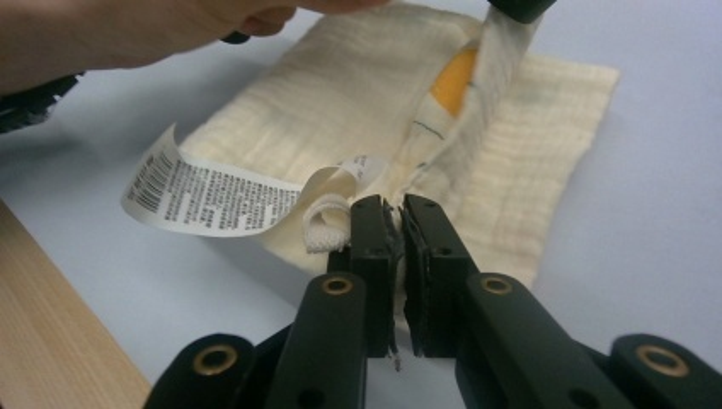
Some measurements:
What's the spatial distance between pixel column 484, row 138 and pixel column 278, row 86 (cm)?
10.2cm
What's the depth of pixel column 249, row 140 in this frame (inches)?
6.6in
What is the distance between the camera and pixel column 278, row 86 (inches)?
7.2in
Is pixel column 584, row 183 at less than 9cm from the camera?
no
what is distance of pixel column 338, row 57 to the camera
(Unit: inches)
7.6in
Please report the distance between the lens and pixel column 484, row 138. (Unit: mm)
158mm
